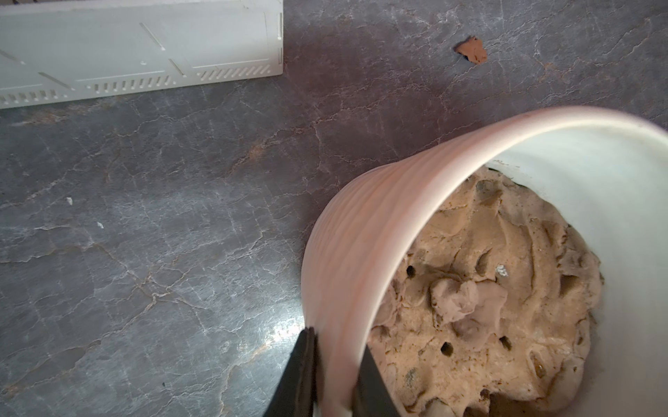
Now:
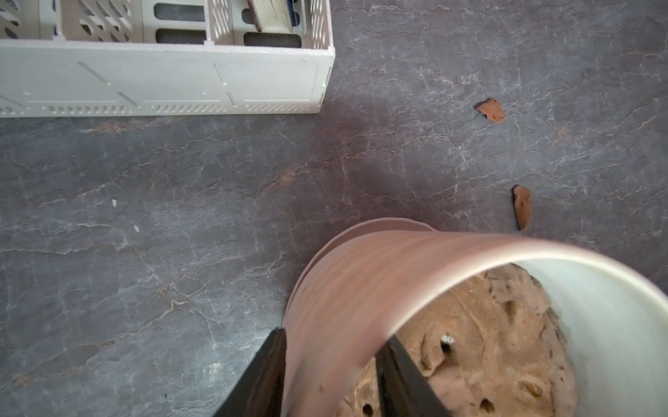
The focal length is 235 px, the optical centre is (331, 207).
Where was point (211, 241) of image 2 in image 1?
[184, 228]
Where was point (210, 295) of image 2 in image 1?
[192, 283]
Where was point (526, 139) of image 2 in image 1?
[511, 79]
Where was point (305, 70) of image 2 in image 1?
[252, 21]
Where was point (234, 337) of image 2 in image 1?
[224, 321]
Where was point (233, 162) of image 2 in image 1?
[194, 141]
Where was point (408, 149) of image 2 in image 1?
[386, 105]
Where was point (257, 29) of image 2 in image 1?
out of view
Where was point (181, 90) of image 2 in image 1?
[114, 62]
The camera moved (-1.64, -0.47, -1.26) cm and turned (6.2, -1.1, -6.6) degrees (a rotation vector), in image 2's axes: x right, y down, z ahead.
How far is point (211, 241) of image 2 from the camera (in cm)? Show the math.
Match in image 1: (184, 228)
Lens distortion: small
Without the rotation = (184, 228) rotated by (-6.2, 1.1, 6.6) degrees = (186, 237)
Shift in x = 186 - 211 = -25 px
Pixels from centre = 186 - 331 = -145 px
Depth = (focal length · move right - pixels from centre · move ahead) / shift = (235 · (-1.64) - (-145) · (-1.26)) / (-25) = (-385.4 - 182.7) / (-25) = -568.1 / (-25) = 22.7 cm
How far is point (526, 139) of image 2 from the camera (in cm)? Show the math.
Match in image 1: (511, 79)
Lens distortion: small, but non-square pixels can throw off triangulation
Depth by eye ≈ 30.0 cm
